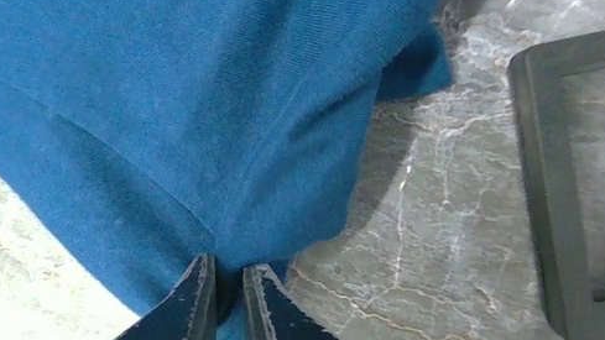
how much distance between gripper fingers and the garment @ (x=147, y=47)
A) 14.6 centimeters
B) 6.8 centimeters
B) 6.8 centimeters

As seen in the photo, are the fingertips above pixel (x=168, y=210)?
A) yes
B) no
B) no

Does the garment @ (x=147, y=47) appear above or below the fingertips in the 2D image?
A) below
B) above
B) above

